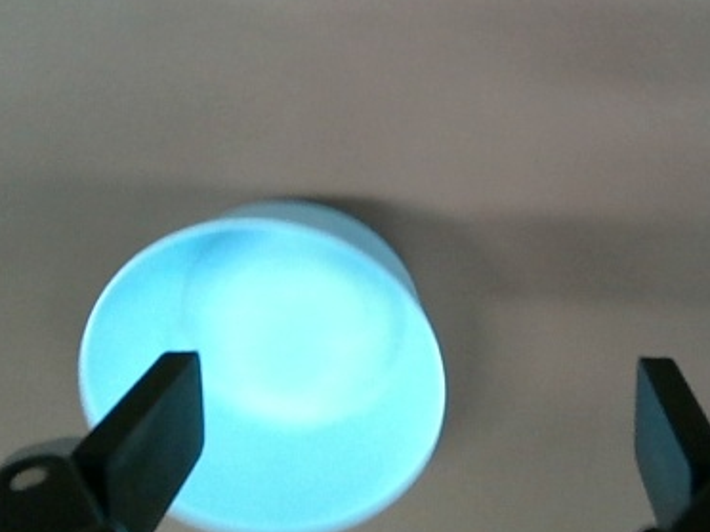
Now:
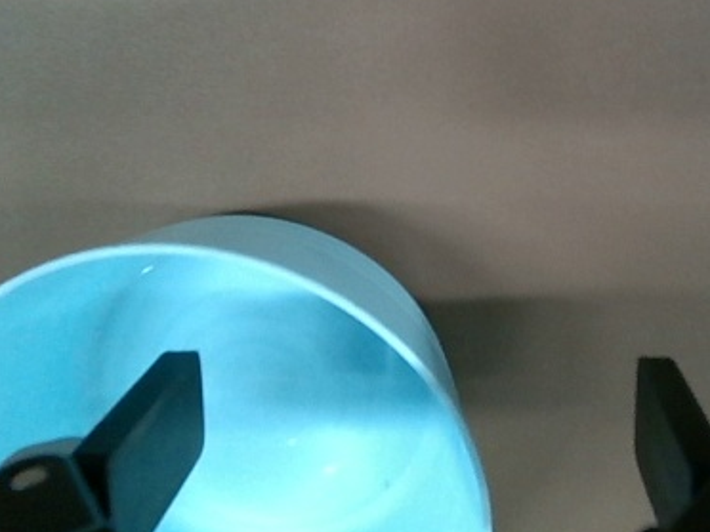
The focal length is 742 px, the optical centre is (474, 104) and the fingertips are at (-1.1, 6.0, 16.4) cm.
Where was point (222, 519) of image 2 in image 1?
[271, 410]
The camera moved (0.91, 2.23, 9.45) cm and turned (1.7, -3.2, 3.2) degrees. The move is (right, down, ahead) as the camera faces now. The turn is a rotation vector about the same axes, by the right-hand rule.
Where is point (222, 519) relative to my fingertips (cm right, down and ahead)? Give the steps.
In image 1: (271, 410)
Lens distortion: small
With the camera's turn undone = (271, 410) rotated by (-1.7, 3.2, -3.2) degrees = (330, 442)
Shift in x = 330 - 222 = 108 px
Pixels from centre = 330 - 474 = -144 px
Depth = (focal length * move right - pixels from centre * move ahead) / shift = (742 * 0.91 - (-144) * 9.45) / 108 = (675.22 - (-1360.8)) / 108 = 2036.02 / 108 = 18.9 cm
Right of the camera: about -6.5 cm
Down from the camera: about 10.7 cm
Offset = (right, down, depth) - fingertips = (-6.5, 10.7, 18.9) - (-1.1, 6.0, 16.4) = (-5.4, 4.7, 2.5) cm
Would closing now pinch that exact spot? no
